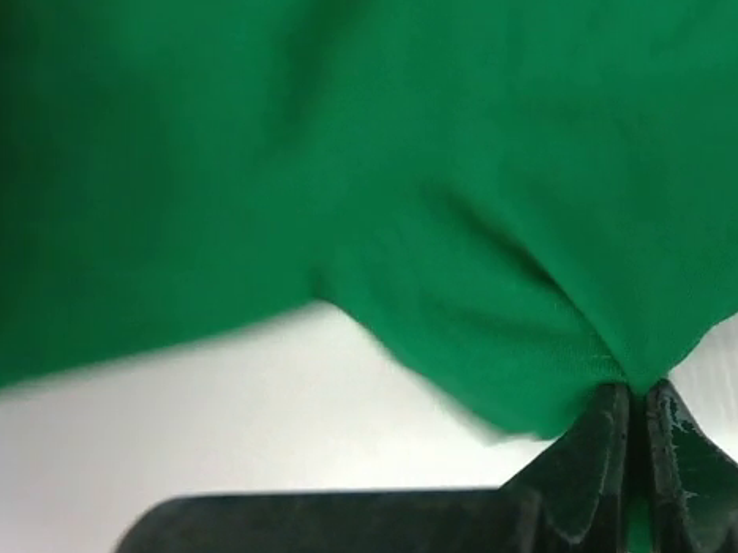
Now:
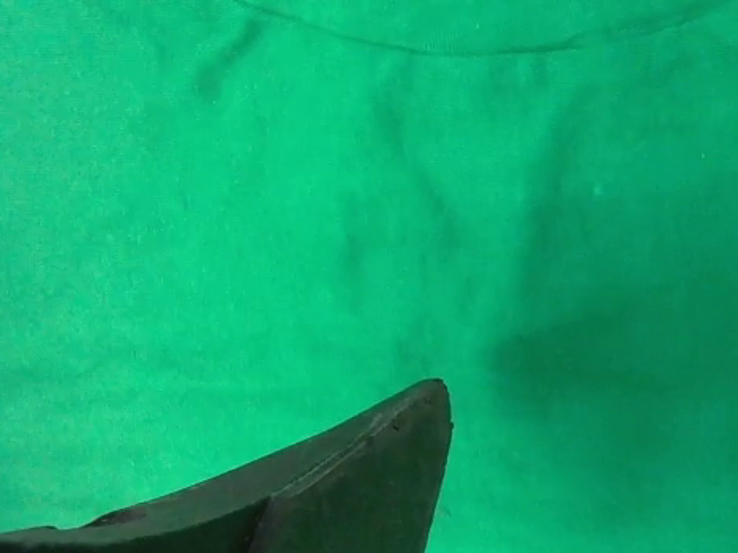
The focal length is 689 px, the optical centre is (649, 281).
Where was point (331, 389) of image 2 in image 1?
out of view
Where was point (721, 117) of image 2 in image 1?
out of view
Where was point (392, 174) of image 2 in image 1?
out of view
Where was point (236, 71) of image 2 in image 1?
out of view
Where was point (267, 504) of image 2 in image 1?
on the gripper
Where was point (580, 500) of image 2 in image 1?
out of view
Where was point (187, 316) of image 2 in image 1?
out of view
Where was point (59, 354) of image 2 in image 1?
out of view
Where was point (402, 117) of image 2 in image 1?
out of view
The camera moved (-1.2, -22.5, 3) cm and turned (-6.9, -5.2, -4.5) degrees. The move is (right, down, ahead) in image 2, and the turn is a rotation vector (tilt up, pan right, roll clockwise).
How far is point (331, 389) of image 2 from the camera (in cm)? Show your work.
In image 1: out of view, so can't triangulate
Estimated depth ≈ 17.5 cm
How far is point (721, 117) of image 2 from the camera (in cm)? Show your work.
In image 1: out of view, so can't triangulate
Estimated depth ≈ 14.3 cm
